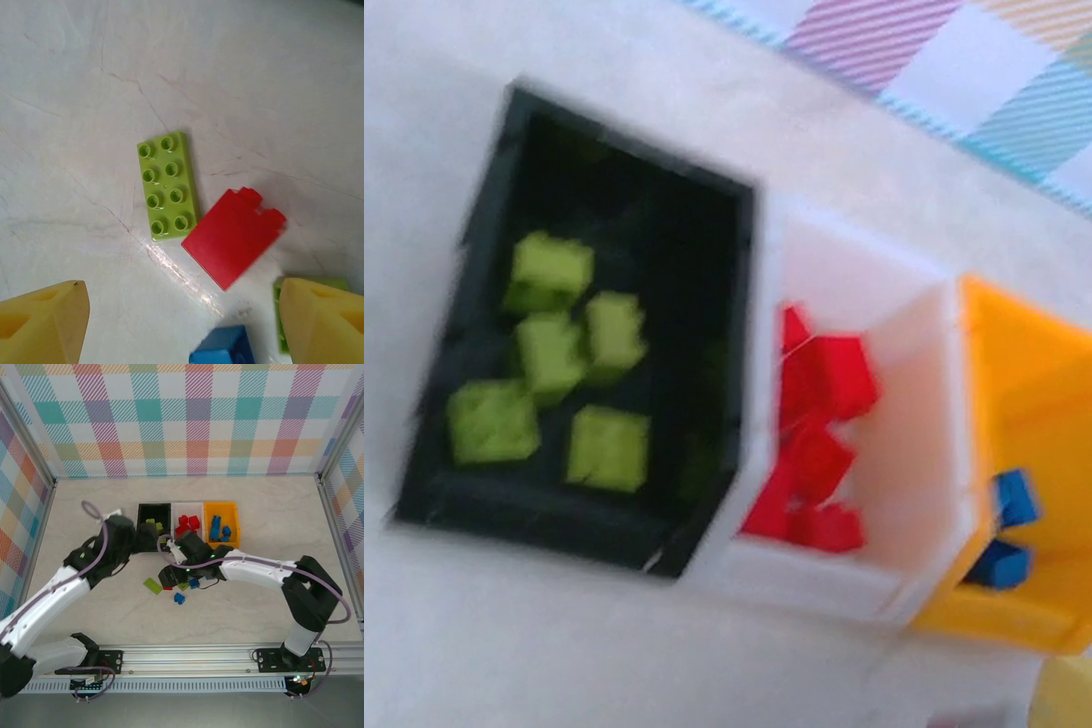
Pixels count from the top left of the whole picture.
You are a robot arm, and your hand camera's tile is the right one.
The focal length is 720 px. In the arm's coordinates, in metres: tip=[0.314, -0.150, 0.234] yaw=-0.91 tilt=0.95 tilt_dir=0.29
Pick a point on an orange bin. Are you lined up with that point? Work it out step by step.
Orange bin: at (1045, 426)
Going straight down, the gripper lands at: (407, 720)
Gap right in the image ≈ 0.343 m
Gap up in the image ≈ 0.165 m
Image right, in the arm's axes = (cos(yaw), sin(yaw)) = (cos(-0.91), sin(-0.91)) = (0.614, -0.790)
Image up, in the arm's axes = (-sin(yaw), cos(yaw)) = (0.790, 0.614)
Move = gap right × image right + gap up × image up = 0.343 × (0.614, -0.790) + 0.165 × (0.790, 0.614) = (0.341, -0.170) m
Target = tip + move = (0.314, -0.150) + (0.341, -0.170) = (0.655, -0.320) m
Distance to move = √(0.341² + (-0.170)²) = 0.381 m
Lined up (within 0.02 m)? 0.381 ≥ 0.02, so no
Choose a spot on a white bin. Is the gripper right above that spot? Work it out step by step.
White bin: at (898, 411)
Going straight down, the gripper lands at: (407, 720)
Gap right in the image ≈ 0.221 m
Gap up in the image ≈ 0.150 m
Image right, in the arm's axes = (cos(yaw), sin(yaw)) = (cos(-0.91), sin(-0.91)) = (0.614, -0.790)
Image up, in the arm's axes = (-sin(yaw), cos(yaw)) = (0.790, 0.614)
Move = gap right × image right + gap up × image up = 0.221 × (0.614, -0.790) + 0.150 × (0.790, 0.614) = (0.254, -0.082) m
Target = tip + move = (0.314, -0.150) + (0.254, -0.082) = (0.568, -0.232) m
Distance to move = √(0.254² + (-0.082)²) = 0.267 m
Lined up (within 0.02 m)? 0.267 ≥ 0.02, so no
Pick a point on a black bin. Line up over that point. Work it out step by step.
Black bin: at (674, 259)
Going straight down, the gripper lands at: (407, 720)
Gap right in the image ≈ 0.102 m
Gap up in the image ≈ 0.224 m
Image right, in the arm's axes = (cos(yaw), sin(yaw)) = (cos(-0.91), sin(-0.91)) = (0.614, -0.790)
Image up, in the arm's axes = (-sin(yaw), cos(yaw)) = (0.790, 0.614)
Move = gap right × image right + gap up × image up = 0.102 × (0.614, -0.790) + 0.224 × (0.790, 0.614) = (0.240, 0.057) m
Target = tip + move = (0.314, -0.150) + (0.240, 0.057) = (0.554, -0.093) m
Distance to move = √(0.240² + 0.057²) = 0.247 m
Lined up already (within 0.02 m)? 0.247 ≥ 0.02, so no
